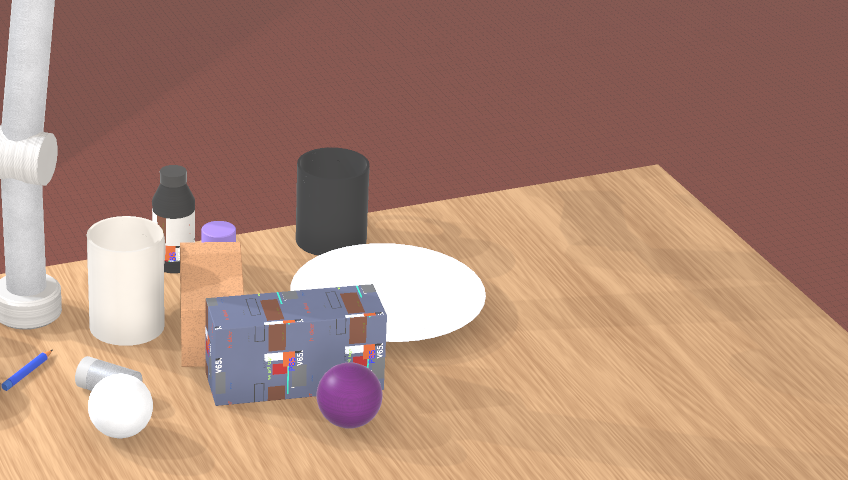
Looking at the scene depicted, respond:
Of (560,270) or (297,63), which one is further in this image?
(297,63)

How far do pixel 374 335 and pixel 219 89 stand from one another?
2434 mm

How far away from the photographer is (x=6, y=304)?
238.9 centimetres

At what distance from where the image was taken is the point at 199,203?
4.219 m

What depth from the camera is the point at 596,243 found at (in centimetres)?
263.1

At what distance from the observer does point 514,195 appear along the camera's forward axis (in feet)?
8.953

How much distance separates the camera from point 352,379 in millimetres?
2230

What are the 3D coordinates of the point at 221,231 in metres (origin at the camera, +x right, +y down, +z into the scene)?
(-0.224, -0.009, 2.475)

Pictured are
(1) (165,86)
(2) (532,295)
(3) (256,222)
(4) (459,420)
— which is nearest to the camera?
(4) (459,420)

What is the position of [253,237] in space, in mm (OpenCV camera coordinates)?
(-199, -3, 2606)

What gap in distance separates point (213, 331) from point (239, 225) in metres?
1.898

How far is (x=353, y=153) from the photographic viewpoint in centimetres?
259.0

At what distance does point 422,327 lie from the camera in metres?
2.438

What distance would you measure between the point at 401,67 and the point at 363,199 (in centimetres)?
226.5

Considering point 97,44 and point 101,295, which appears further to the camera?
point 97,44

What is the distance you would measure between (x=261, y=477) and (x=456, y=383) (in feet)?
0.876

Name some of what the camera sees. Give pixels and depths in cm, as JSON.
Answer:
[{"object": "mug", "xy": [331, 199], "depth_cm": 253.7}, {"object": "ball", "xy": [349, 395], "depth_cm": 222.5}]

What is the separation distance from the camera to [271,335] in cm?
226.5
